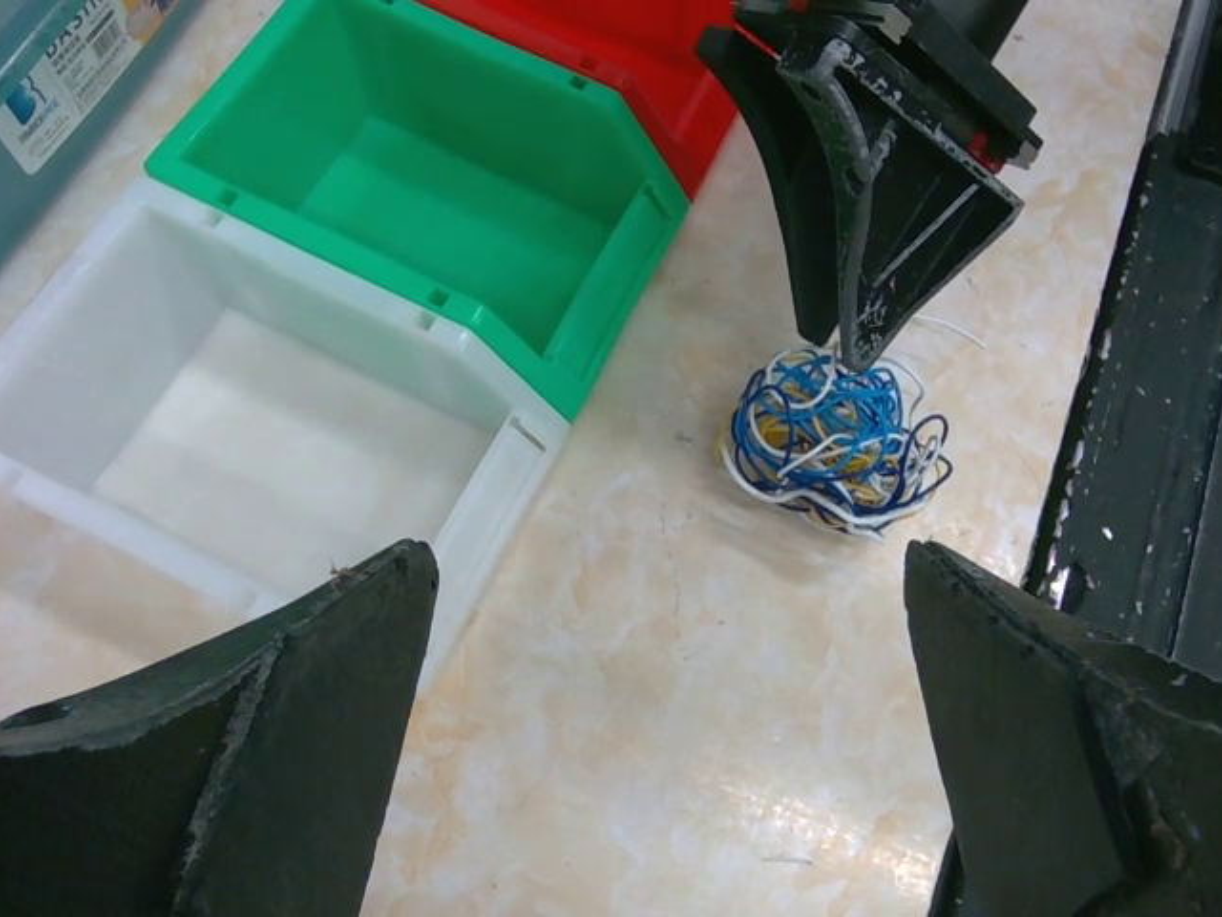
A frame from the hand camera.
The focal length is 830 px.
<question>Tell me how long the white bin located at (222, 405) is, end to end. In centimeters, please. Leave out the unit.</question>
<answer>18.4</answer>
<question>What's the depth to the green plastic bin located at (436, 161) (centimeters)? Leave out the unit.</question>
<answer>40.4</answer>
<question>Is the white bin located at (222, 405) more than 20 centimeters wide, edge to edge? Write 1 for yes and 0 for no.</question>
<answer>0</answer>
<question>how far away is the white bin located at (222, 405) from the camera in this shot
In centimeters, please. Leave out the unit.</question>
<answer>35.7</answer>
<question>Between the green plastic bin located at (436, 161) and the white bin located at (222, 405), how far is it (centimeters)? Leave out the unit.</question>
<answer>15.4</answer>
